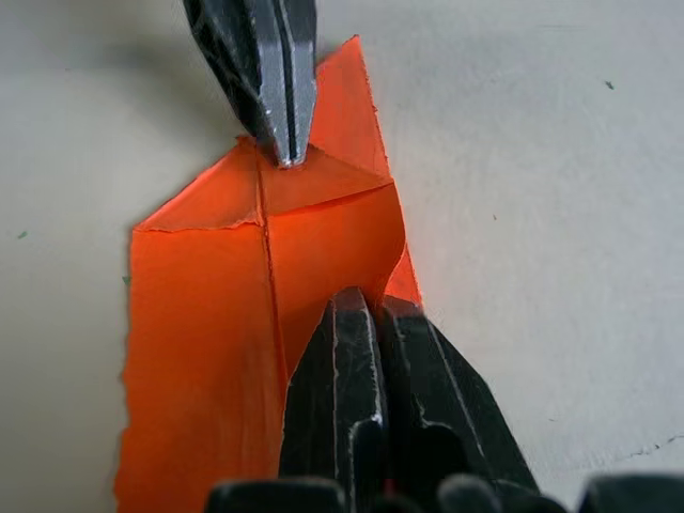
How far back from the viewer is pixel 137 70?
0.423ft

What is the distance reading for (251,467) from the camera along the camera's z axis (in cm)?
8.7

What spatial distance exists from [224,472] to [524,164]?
0.116 metres

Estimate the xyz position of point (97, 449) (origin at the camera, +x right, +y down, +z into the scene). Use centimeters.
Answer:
(-5.3, 4.2, 8.9)

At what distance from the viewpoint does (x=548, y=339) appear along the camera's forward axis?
103 millimetres

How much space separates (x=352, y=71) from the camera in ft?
0.452

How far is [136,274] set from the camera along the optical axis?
105 mm

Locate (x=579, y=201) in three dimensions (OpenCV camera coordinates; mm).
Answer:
(70, -15, 123)

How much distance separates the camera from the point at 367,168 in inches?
4.89

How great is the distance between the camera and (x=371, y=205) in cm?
11.6

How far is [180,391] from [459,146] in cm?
10.2

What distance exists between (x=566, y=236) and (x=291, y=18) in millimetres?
95

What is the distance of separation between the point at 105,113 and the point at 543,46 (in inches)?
5.89

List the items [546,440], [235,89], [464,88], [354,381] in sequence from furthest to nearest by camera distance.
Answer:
[464,88] > [235,89] > [546,440] > [354,381]

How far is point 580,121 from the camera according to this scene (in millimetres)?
137

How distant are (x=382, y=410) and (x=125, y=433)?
0.061 meters

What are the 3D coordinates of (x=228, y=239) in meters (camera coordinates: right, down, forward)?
(-0.030, -0.003, 0.110)

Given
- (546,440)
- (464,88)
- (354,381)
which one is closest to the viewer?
(354,381)

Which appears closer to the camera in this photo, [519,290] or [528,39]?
[519,290]

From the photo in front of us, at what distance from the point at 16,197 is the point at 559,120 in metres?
0.161

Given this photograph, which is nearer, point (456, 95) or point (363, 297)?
point (363, 297)

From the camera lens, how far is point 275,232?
0.111 meters

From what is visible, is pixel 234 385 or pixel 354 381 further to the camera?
pixel 234 385
